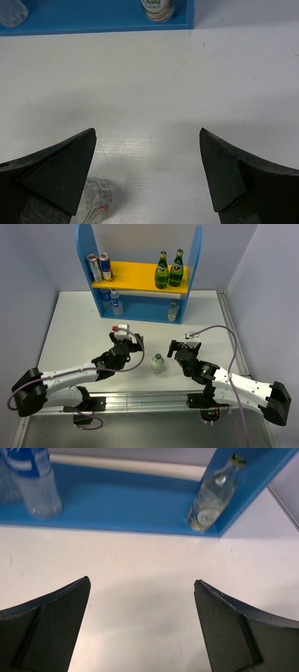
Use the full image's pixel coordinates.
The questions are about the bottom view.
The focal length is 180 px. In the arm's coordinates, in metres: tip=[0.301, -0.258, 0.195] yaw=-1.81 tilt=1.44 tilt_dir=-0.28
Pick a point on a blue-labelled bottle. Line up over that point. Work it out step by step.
Blue-labelled bottle: pixel (38, 480)
Going straight down, the gripper lands at: (118, 628)
Gap right in the image: about -0.156 m
Gap up in the image: about 0.193 m
Image right, in the arm's axes = (cos(yaw), sin(yaw)) = (cos(-1.81), sin(-1.81)) = (-0.237, -0.972)
Image up, in the arm's axes = (-sin(yaw), cos(yaw)) = (0.972, -0.237)
Move = gap right * image right + gap up * image up = -0.156 * (-0.237, -0.972) + 0.193 * (0.972, -0.237) = (0.225, 0.106) m
Goal = tip + move = (0.301, -0.258) + (0.225, 0.106) = (0.526, -0.152) m
Distance to move = sqrt(0.225^2 + 0.106^2) = 0.249 m
Lined up before moving (within 0.02 m)? 0.249 >= 0.02, so no
